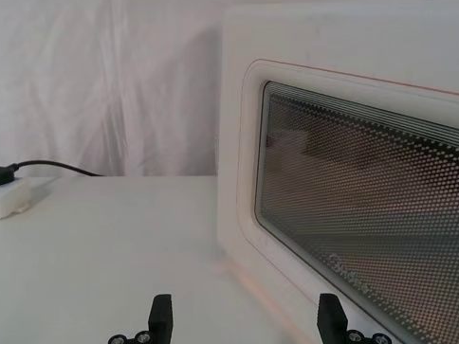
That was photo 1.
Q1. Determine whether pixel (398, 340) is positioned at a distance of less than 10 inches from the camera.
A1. yep

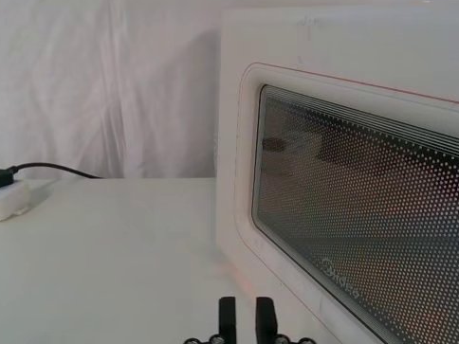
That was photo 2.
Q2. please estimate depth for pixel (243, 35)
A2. The depth of pixel (243, 35) is 12.1 inches.

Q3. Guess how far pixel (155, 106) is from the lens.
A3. From where the picture was taken, pixel (155, 106) is about 25.8 inches away.

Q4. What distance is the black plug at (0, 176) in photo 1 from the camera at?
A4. The camera is separated from the black plug at (0, 176) in photo 1 by 19.8 inches.

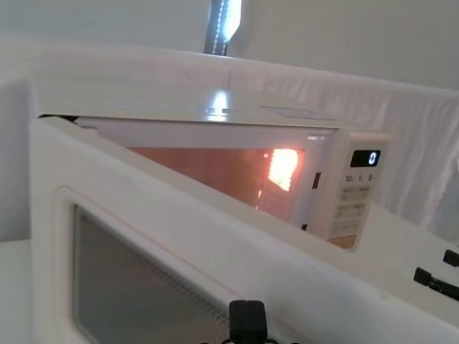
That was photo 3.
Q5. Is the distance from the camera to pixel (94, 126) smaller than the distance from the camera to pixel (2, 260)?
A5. yep

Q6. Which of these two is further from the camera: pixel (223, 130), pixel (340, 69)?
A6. Comparing pixel (223, 130) with pixel (340, 69), the object at greater depth is pixel (340, 69).

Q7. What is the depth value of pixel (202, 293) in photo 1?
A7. From the lens, pixel (202, 293) in photo 1 is about 13.9 inches away.

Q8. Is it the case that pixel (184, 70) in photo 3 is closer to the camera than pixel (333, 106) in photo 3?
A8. yep

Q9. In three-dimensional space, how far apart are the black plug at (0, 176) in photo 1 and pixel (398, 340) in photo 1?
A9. As the crow flies, the black plug at (0, 176) in photo 1 to pixel (398, 340) in photo 1 is 20.1 inches.

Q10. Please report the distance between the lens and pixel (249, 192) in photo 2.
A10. Looking through the camera, pixel (249, 192) in photo 2 is about 13.4 inches away.

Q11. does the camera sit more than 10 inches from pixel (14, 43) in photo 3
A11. yep

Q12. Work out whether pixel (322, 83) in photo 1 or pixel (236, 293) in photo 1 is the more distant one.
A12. Comparing pixel (322, 83) in photo 1 with pixel (236, 293) in photo 1, the object at greater depth is pixel (236, 293) in photo 1.

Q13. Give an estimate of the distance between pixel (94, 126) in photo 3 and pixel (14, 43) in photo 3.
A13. The segment joining pixel (94, 126) in photo 3 and pixel (14, 43) in photo 3 has a length of 13.2 inches.

